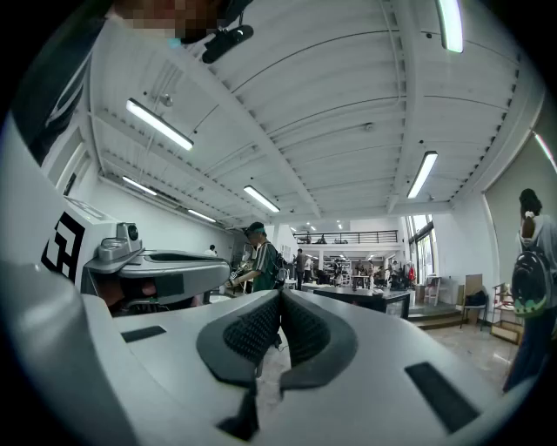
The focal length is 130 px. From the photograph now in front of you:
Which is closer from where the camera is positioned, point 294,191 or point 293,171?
point 293,171

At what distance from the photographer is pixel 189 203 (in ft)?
14.657

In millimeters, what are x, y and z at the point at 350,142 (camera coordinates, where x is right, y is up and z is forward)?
(1098, 1294, 1771)

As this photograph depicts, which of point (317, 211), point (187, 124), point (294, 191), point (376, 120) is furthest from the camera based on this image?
point (317, 211)

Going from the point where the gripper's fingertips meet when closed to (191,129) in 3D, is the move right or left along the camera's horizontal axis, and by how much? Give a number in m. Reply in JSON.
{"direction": "left", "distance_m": 1.587}

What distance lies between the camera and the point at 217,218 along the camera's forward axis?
5370 millimetres

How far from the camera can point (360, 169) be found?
2.259 m

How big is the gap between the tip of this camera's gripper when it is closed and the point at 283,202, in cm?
398.9

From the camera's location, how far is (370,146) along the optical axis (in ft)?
5.713

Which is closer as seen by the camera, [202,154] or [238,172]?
[202,154]

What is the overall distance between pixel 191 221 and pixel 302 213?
473.2 centimetres

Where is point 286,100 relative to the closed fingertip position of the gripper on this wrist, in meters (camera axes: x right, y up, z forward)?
(0.077, 1.642, 1.233)

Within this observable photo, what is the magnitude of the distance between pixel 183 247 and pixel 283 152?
5.525 meters

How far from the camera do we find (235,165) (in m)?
2.658

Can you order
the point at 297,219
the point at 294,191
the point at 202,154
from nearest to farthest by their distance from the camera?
the point at 202,154 → the point at 294,191 → the point at 297,219

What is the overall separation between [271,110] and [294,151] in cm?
81.2

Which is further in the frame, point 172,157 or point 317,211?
point 317,211

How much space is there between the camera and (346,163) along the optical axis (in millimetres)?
2199

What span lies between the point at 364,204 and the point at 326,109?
2.855m

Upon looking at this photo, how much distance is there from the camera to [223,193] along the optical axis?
3673 mm

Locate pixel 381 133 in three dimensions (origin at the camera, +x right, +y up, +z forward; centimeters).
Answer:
(150.1, 134.6, 146.3)

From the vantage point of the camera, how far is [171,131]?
1.381 m

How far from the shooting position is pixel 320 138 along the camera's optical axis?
183.1cm

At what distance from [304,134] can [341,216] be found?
2899 mm

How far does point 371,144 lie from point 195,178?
152.49 inches

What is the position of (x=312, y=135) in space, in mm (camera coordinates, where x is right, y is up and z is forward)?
(489, 1368, 1799)
